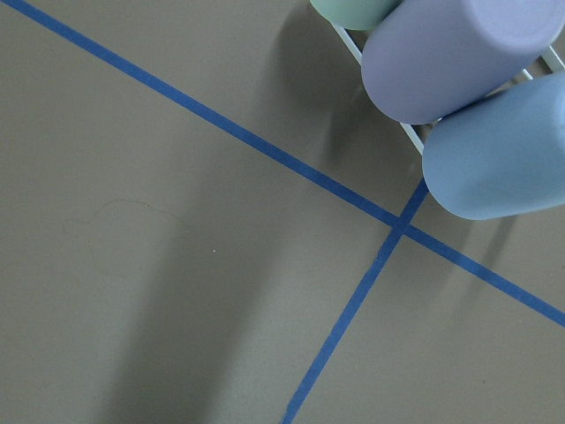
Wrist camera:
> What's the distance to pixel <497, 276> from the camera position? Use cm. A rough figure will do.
34
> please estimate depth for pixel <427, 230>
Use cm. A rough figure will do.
34
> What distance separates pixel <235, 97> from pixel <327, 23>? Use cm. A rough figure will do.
10
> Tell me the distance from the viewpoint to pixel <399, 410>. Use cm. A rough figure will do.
34
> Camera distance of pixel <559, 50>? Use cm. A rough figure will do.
34
